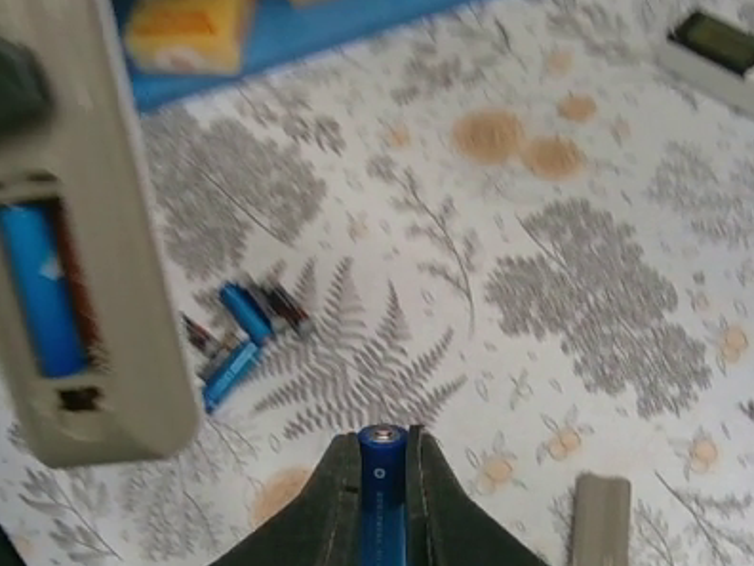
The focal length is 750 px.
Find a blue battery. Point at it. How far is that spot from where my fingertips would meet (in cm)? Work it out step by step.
Where the fingertips would meet: pixel (386, 453), depth ≈ 14.9 cm
Blue battery: pixel (25, 229), depth ≈ 17.4 cm
Ahead = object depth − fingertip depth = 17.4 − 14.9 = 2.5 cm
Right of the fingertips ≈ -8.5 cm
Down from the fingertips ≈ -4.9 cm
Total distance = √(ahead² + right² + down²) = √(2.5² + (-8.5)² + (-4.9)²) = 10.1 cm
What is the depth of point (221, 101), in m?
0.47
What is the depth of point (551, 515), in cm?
33.8
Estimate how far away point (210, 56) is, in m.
0.46
